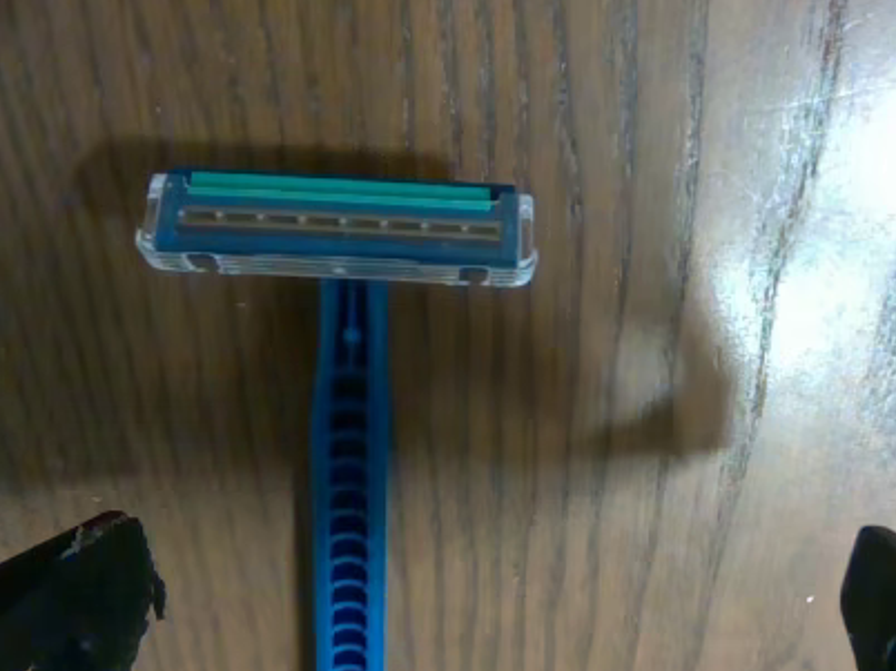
(1) Please report the left/right offset of the blue razor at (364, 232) from the gripper. In mm, please.
Solution: left: 14 mm
(2) Along the approach axis, how far is the blue razor ahead of the jaws (mm)?
Solution: 6 mm
(3) Which way, up or down in its own camera frame, should the end effector shift to point directly at the blue razor?
Options: up | down
Solution: up
